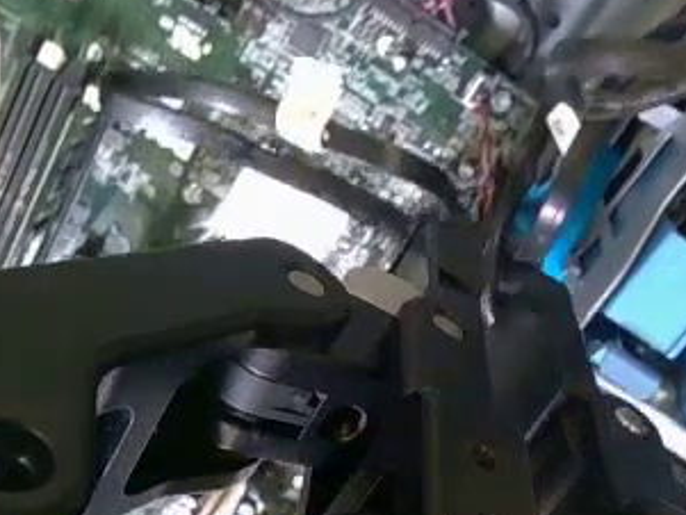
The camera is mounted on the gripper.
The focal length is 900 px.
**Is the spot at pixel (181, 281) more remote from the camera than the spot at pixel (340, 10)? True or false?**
False

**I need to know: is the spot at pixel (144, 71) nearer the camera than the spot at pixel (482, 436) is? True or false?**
False

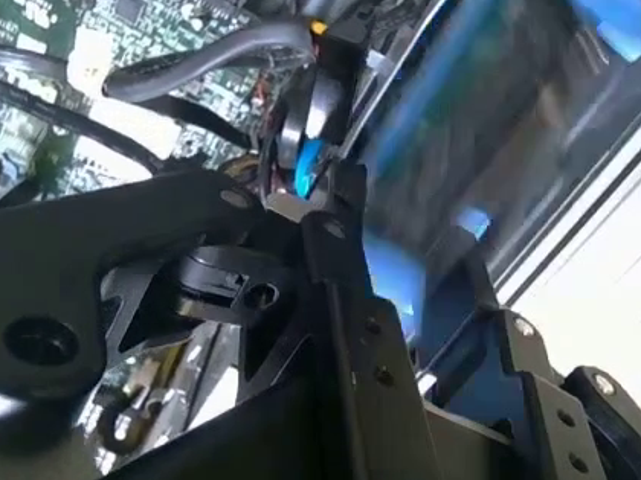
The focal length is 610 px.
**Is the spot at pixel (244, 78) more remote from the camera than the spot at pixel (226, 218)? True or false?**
True

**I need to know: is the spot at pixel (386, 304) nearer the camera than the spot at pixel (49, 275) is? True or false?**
False

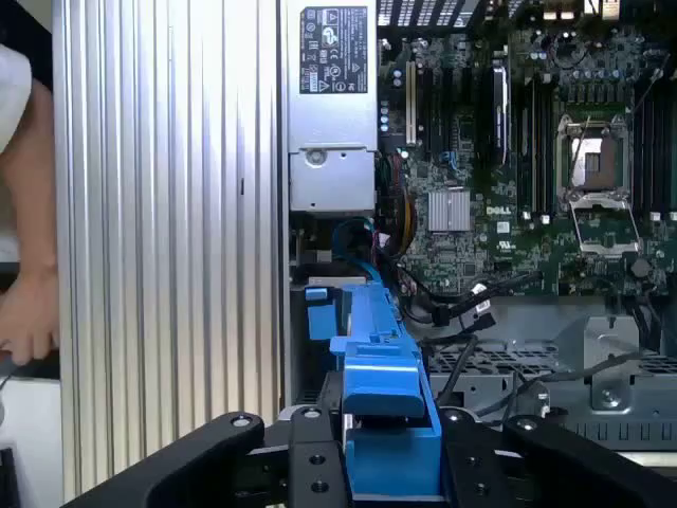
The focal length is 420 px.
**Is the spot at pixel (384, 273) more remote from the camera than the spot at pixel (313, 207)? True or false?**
True

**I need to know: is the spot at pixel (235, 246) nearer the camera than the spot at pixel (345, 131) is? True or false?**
False

